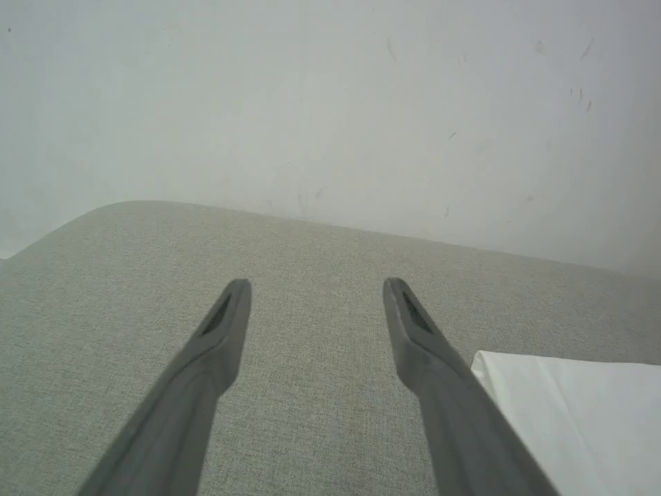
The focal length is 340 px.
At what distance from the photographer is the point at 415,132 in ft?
1.713

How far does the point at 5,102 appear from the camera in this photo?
1.900 feet

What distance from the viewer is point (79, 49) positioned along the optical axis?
0.516 m

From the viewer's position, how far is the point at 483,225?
593mm

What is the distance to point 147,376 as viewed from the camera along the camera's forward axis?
23.0 cm

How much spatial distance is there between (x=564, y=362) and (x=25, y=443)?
365mm

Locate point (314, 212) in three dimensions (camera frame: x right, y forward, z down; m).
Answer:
(-0.030, 0.625, -0.066)

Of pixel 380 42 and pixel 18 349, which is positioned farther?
pixel 380 42

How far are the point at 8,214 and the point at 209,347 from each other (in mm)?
947

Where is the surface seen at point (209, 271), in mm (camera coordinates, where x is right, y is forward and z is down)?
(-118, 332, 23)

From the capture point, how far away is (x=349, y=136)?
1.768ft

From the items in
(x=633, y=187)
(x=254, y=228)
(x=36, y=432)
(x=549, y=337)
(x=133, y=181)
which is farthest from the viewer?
(x=133, y=181)

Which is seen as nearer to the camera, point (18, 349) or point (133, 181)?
point (18, 349)

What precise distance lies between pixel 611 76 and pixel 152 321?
632mm

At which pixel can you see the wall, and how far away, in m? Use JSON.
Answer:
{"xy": [332, 103], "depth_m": 0.515}

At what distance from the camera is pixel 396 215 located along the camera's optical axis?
60.4 cm

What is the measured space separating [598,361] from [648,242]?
1.521 feet

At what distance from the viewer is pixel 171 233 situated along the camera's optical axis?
0.396m
